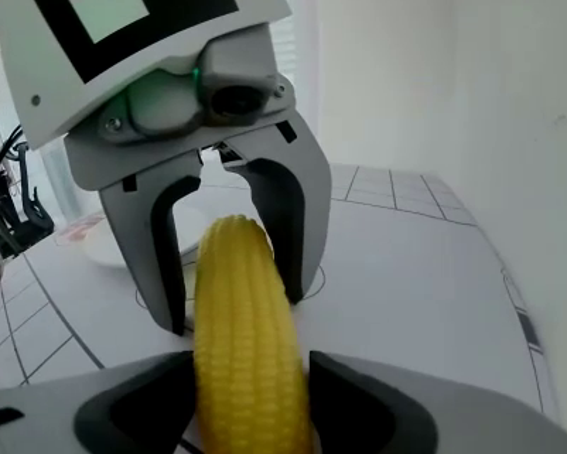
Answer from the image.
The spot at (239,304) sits 9.0 centimetres from the camera.
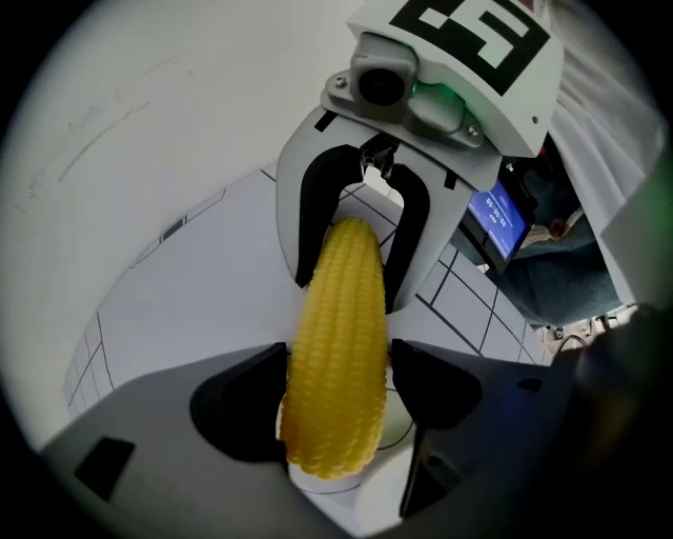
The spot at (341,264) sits 8.2 centimetres from the camera.
